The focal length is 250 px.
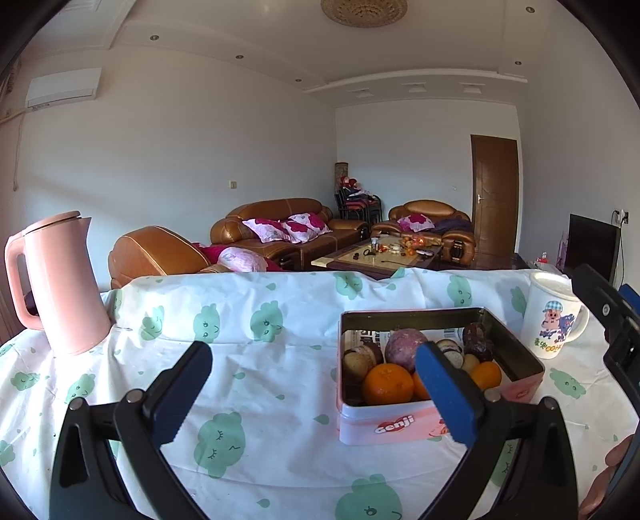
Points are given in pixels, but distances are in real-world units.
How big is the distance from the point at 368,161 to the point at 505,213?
8.885ft

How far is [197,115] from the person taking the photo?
2.08m

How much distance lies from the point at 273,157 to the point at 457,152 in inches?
120.96

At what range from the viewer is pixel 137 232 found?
3.740 ft

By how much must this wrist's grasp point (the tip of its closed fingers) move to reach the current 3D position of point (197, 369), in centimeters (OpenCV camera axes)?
(-4.6, 0.3, -4.6)

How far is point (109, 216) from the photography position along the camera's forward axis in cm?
158.3

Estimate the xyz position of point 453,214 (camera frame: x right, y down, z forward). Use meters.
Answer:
(2.220, -0.941, 3.335)

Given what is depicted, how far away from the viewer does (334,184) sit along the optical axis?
445.3cm

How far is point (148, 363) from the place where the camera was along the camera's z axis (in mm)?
249

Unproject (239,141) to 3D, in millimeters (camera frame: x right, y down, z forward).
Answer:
(-914, -1647, 2644)

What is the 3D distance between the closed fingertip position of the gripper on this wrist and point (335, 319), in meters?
0.19

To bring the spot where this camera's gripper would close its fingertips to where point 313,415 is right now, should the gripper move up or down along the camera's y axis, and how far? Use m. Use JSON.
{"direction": "down", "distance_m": 0.091}

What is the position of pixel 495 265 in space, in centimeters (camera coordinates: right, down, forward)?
(279.7, -12.8, 300.3)

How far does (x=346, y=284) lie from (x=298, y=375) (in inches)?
5.71

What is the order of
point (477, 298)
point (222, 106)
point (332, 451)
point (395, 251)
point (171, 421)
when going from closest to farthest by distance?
1. point (171, 421)
2. point (332, 451)
3. point (477, 298)
4. point (395, 251)
5. point (222, 106)

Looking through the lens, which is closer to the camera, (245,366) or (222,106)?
(245,366)

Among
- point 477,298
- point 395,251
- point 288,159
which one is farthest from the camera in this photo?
point 288,159

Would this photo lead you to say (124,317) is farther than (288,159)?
No

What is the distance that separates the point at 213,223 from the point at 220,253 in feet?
4.50

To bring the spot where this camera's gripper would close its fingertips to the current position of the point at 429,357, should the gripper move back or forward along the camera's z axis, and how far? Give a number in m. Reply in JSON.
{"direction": "back", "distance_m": 0.041}

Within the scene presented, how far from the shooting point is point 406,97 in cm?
327.1

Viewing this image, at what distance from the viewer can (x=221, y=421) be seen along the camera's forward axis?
182 millimetres

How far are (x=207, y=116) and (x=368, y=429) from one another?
306.2cm

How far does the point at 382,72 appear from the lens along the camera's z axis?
2644mm

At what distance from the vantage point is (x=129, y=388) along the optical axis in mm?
198

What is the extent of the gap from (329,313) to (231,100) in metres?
3.19

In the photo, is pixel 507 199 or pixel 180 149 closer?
pixel 180 149
